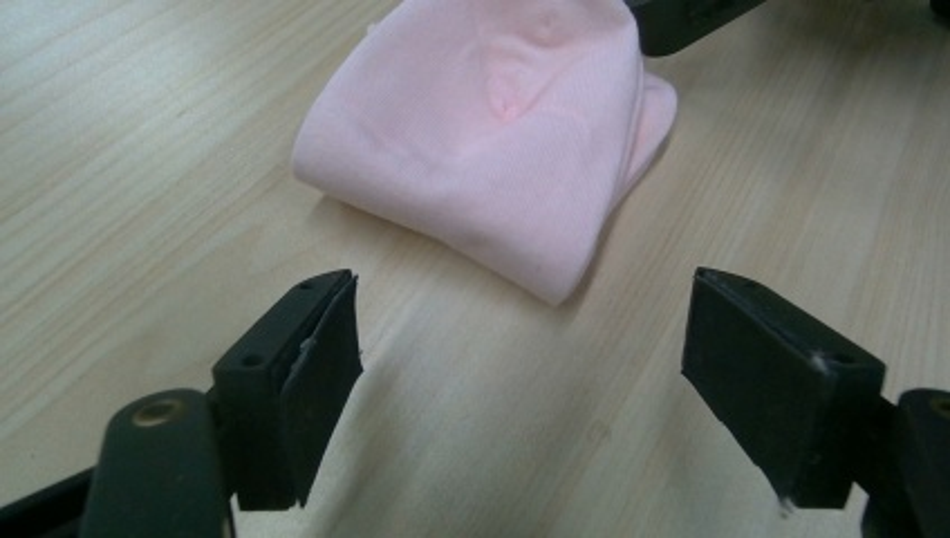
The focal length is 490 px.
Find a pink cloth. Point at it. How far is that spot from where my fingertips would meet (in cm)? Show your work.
Where the fingertips would meet: pixel (516, 301), depth: about 11.4 cm
Pink cloth: pixel (489, 119), depth: about 14.4 cm
Forward = object depth - fingertip depth = 14.4 - 11.4 = 3.0 cm
Right of the fingertips: about -0.5 cm
Down from the fingertips: about -5.2 cm
Total distance = sqrt(forward^2 + right^2 + down^2) = sqrt(3.0^2 + (-0.5)^2 + (-5.2)^2) = 6.0 cm
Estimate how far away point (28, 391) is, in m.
0.12
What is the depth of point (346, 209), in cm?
14.6
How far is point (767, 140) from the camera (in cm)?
16.5
